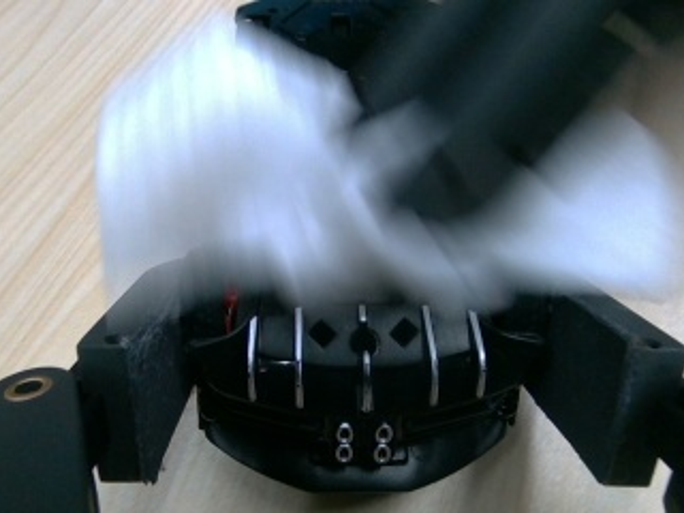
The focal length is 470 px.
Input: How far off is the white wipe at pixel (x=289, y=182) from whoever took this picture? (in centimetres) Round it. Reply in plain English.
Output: The camera is separated from the white wipe at pixel (x=289, y=182) by 7 cm.
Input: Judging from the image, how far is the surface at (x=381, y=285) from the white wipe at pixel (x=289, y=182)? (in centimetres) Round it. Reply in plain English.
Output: distance from the surface at (x=381, y=285) to the white wipe at pixel (x=289, y=182) is roughly 2 cm
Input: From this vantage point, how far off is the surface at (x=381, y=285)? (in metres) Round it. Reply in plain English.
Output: The surface at (x=381, y=285) sits 0.07 m from the camera.
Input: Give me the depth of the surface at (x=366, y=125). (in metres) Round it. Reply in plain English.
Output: The z-distance from the camera to the surface at (x=366, y=125) is 0.07 m.
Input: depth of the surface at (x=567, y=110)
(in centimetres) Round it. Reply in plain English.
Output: From the viewpoint of this photo, the surface at (x=567, y=110) is 7 cm away.
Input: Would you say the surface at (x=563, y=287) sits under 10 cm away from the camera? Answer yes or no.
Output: Yes
